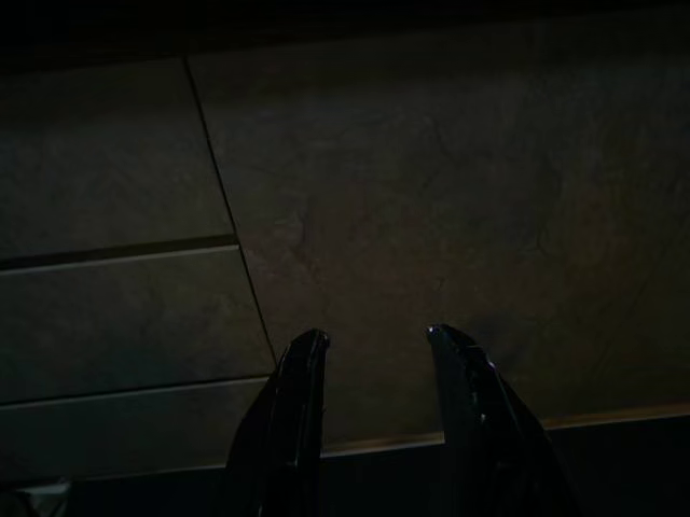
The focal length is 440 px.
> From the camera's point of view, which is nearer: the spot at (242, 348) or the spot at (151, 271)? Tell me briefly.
The spot at (151, 271).
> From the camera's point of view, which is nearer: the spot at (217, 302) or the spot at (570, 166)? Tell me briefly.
The spot at (570, 166).
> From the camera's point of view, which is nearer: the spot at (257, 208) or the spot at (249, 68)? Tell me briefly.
The spot at (249, 68).
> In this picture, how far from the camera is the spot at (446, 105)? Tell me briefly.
It's 37.5 cm away.
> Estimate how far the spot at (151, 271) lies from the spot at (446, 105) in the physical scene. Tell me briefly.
Close to 34.9 cm.
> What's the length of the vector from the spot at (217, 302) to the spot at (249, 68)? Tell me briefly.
It comes to 27.9 cm.
